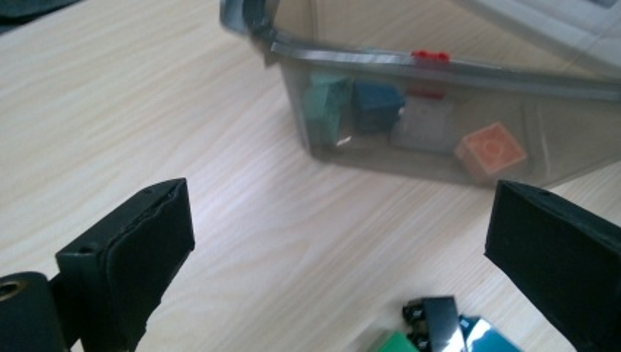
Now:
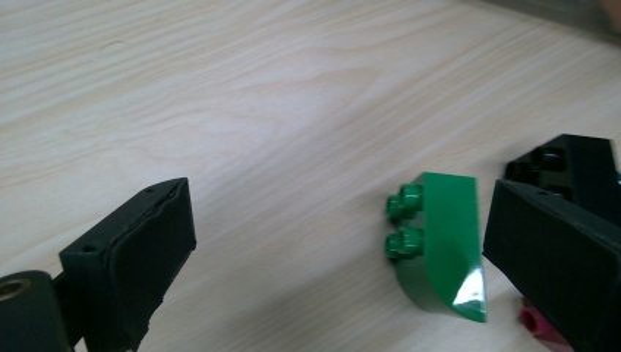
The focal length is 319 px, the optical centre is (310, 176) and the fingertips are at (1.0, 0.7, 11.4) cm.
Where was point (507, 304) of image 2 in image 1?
out of view
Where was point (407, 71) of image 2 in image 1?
[330, 237]
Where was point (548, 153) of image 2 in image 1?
[415, 309]
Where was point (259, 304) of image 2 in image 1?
out of view
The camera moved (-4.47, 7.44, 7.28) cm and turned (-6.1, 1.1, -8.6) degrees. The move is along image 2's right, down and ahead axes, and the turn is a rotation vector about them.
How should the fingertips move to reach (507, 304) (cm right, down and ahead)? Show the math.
Same point in image 1: out of view, so can't triangulate
Depth by eye ~ 13.0 cm
Right of the camera = (x - centre x) * depth / focal length = (507 - 310) * 13.0 / 319 = 8.0 cm
Down from the camera = (y - centre y) * depth / focal length = (304 - 176) * 13.0 / 319 = 5.2 cm
Offset = (right, down, depth) - fingertips = (8.0, 5.2, 13.0) - (1.0, 0.7, 11.4) = (7.0, 4.5, 1.6) cm
Between the fingers? no
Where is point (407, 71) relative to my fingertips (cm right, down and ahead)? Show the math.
Same point in image 1: (330, 237)
Lens distortion: small
With the camera's turn undone = (330, 237) rotated by (6.1, -1.1, 8.6) degrees = (317, 204)
Disparity in y = 204 - 71 = 133 px
Pixels from centre = 204 - 176 = 28 px
Depth = (focal length * move down - pixels from centre * move ahead) / disparity = (319 * 7.44 - 28 * 7.28) / 133 = (2373.36 - 203.84) / 133 = 2169.52 / 133 = 16.3 cm
Right of the camera = (x - centre x) * depth / focal length = (407 - 310) * 16.3 / 319 = 5.0 cm
Down from the camera = (y - centre y) * depth / focal length = (71 - 176) * 16.3 / 319 = -5.4 cm
Offset = (right, down, depth) - fingertips = (5.0, -5.4, 16.3) - (1.0, 0.7, 11.4) = (4.0, -6.1, 4.9) cm
Between the fingers? no
